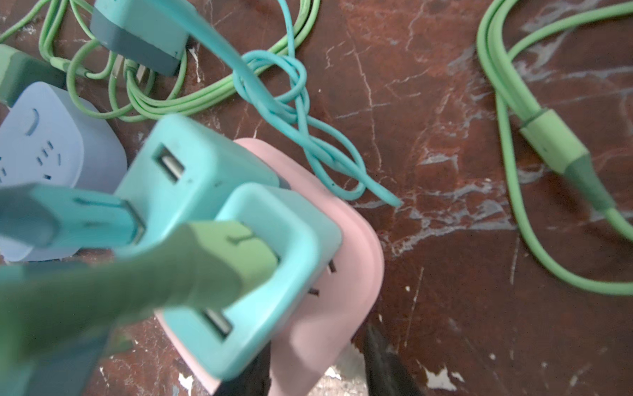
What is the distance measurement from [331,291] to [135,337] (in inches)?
5.83

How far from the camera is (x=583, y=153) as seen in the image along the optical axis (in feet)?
0.29

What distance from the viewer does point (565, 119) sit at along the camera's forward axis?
4.06 inches

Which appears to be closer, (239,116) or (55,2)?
(239,116)

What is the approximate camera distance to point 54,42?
0.713ft

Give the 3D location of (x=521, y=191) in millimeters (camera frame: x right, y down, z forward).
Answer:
(90, -2, 105)

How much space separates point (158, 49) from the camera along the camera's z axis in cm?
15.0

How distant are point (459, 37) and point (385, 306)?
129mm

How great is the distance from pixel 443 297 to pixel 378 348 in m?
0.05

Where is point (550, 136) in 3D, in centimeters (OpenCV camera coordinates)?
(8.9, -2.2, 9.2)

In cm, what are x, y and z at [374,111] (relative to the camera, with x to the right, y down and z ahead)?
(3.0, -4.3, 12.7)

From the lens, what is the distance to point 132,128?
0.18m

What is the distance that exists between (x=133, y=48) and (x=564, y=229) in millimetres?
236

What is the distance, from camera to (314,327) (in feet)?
0.30

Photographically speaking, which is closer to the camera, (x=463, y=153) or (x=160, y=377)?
(x=463, y=153)

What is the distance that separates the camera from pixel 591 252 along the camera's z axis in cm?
9.6

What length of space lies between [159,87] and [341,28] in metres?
0.14

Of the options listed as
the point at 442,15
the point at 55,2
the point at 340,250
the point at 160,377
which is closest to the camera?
the point at 340,250

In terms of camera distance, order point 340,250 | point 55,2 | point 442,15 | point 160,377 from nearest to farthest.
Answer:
point 340,250, point 442,15, point 160,377, point 55,2

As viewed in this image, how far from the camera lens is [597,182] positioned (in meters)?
0.09

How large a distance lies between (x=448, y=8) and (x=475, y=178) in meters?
0.08

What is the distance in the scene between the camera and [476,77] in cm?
11.5
